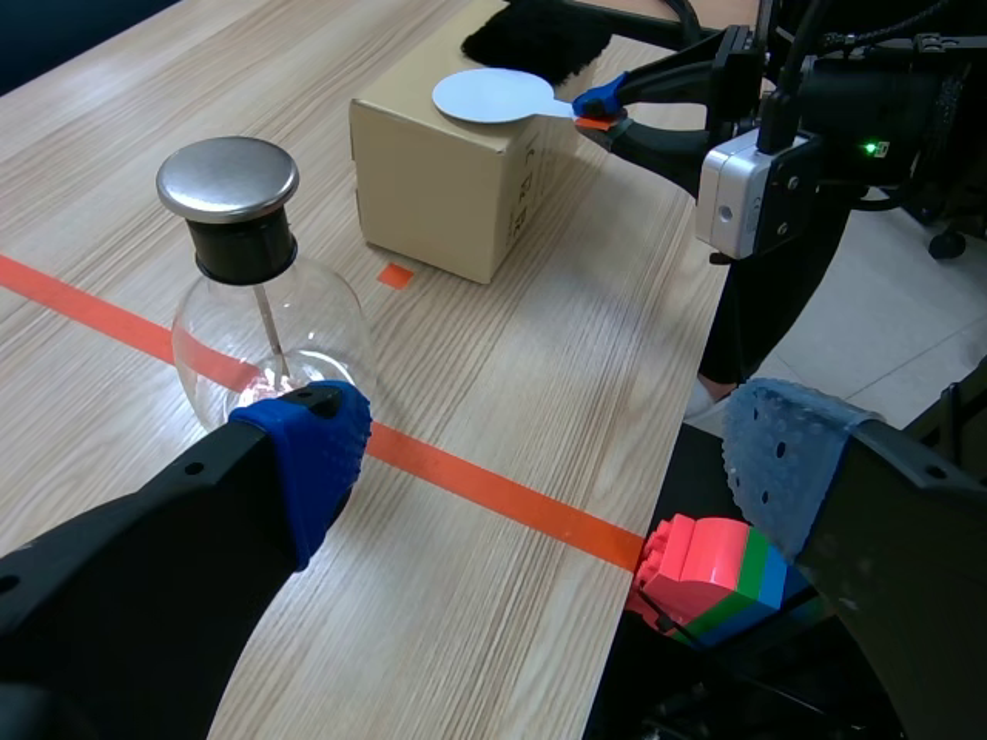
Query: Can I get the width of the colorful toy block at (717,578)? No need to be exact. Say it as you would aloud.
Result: Six centimetres.
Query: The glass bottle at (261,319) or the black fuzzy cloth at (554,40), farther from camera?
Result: The black fuzzy cloth.
